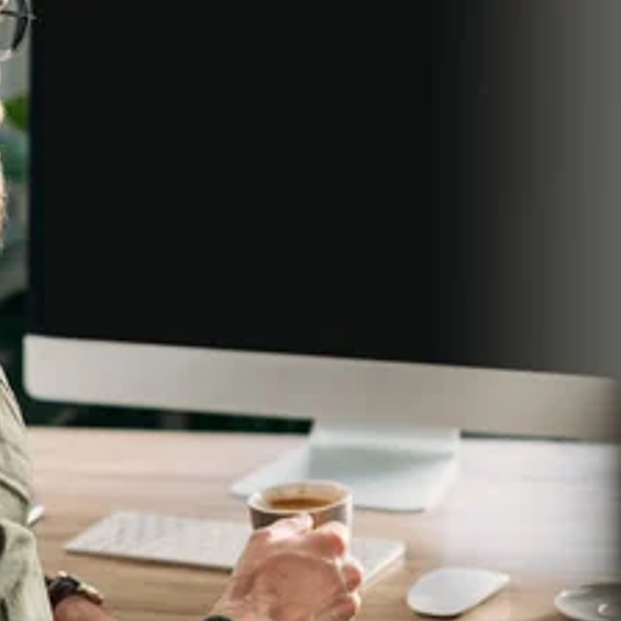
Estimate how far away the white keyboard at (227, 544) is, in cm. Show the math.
Edge pixels: (82, 531), (400, 563)
True size ≈ 26.2 cm
Apparent size = √((400 - 82)² + (563 - 531)²) = 320 px
Focal length ≈ 2100 px
Distance = focal length × true size / apparent size = 2100 × 26.2 / 320 = 171.9 cm
